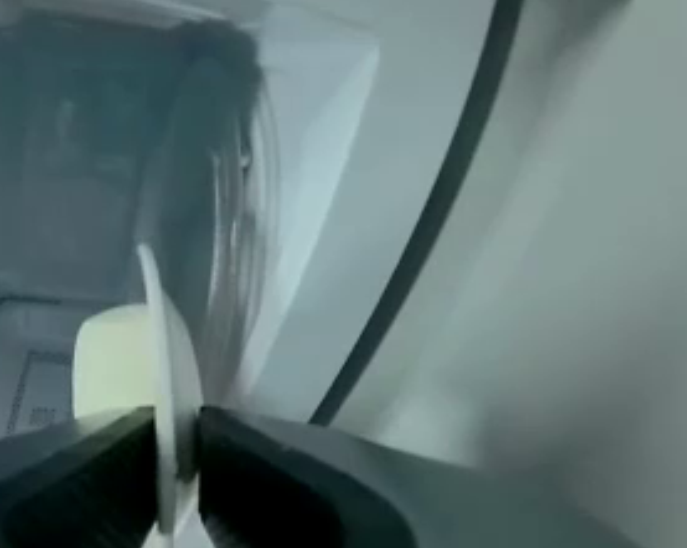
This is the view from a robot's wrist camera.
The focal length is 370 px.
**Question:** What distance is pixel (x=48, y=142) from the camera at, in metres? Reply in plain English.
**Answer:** Pixel (x=48, y=142) has a depth from the camera of 0.246 m.

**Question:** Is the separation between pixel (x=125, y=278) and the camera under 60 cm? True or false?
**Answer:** True.

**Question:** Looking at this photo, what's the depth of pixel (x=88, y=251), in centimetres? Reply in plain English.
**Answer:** Pixel (x=88, y=251) sits 31.8 cm from the camera.

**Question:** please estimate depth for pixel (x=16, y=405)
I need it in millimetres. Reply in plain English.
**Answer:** Pixel (x=16, y=405) is at a depth of 225 mm.

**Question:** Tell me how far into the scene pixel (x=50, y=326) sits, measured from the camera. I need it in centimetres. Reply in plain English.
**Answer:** The distance from the camera to pixel (x=50, y=326) is 29.3 cm.

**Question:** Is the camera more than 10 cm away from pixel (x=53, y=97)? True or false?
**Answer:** True.

